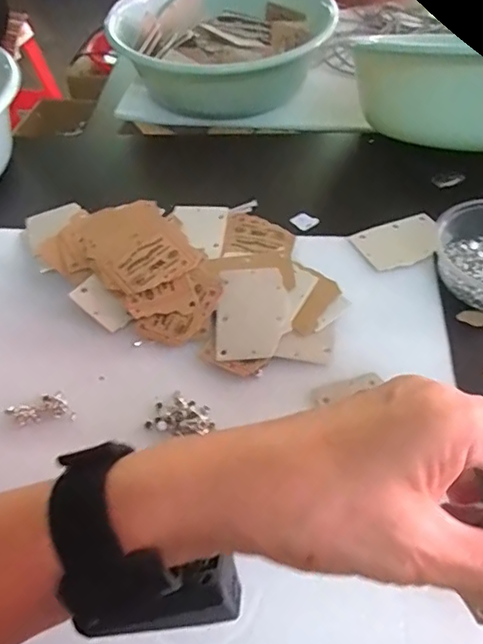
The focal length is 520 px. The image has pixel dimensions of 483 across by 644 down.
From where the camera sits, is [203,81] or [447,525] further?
[203,81]

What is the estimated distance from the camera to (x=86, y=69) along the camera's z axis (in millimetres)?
1377

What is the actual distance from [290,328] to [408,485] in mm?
248

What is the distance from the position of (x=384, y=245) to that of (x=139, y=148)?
32.9 centimetres

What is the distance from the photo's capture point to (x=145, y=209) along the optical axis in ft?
1.544

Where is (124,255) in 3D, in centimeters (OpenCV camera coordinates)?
(-9.9, -5.7, 44.6)

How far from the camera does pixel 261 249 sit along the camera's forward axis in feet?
1.531

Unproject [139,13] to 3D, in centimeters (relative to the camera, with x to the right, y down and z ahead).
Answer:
(-14.3, -43.4, 73.3)

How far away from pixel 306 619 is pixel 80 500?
175mm

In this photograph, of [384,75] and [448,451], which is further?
[384,75]

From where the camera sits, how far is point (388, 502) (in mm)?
164

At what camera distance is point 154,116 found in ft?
2.472

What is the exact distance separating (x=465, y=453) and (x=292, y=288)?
0.892 feet

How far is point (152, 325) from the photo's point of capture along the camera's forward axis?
42.2 cm

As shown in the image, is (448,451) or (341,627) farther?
(341,627)

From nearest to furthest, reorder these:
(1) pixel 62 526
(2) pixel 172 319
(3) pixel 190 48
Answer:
(1) pixel 62 526, (2) pixel 172 319, (3) pixel 190 48

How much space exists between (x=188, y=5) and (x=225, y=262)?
1.823 feet

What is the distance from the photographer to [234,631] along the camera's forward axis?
291mm

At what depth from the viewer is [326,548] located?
0.166 metres

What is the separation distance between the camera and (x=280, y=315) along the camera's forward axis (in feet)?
1.351

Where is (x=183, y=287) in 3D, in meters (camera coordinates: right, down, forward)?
(-0.048, -0.028, 0.434)

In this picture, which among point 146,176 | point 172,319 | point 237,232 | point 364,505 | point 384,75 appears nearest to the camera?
point 364,505

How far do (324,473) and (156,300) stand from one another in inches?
11.24
